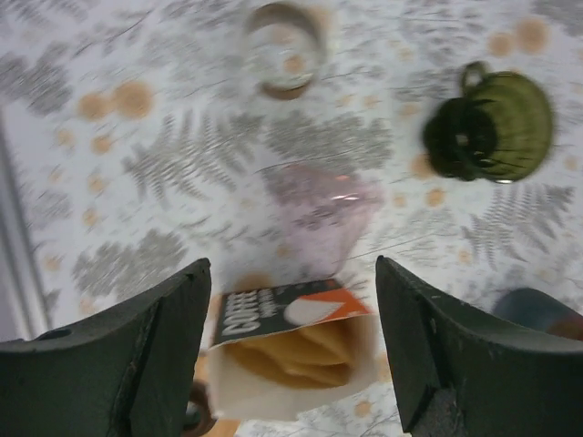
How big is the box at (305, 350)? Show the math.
Actual size ~ 13.4 cm
Opposite edges: (208, 362), (375, 342)
Apparent size = sqrt((375 - 208)**2 + (362 - 342)**2) = 168 px
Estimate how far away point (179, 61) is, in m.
0.38
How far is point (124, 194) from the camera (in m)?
0.38
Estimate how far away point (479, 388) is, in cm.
6.5
